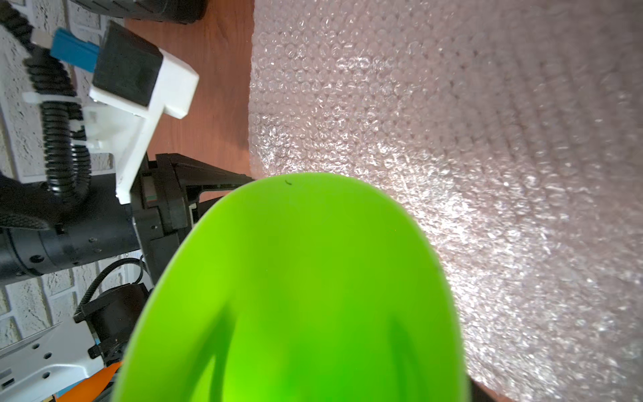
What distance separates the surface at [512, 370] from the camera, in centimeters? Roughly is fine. Its depth is about 17 cm.
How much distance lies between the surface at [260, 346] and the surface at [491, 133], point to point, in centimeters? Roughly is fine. Straight line: 18 cm.
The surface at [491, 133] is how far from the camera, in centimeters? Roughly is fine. It's 15 cm away.
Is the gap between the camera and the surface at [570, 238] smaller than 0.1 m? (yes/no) no
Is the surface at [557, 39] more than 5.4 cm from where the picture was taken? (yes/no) yes
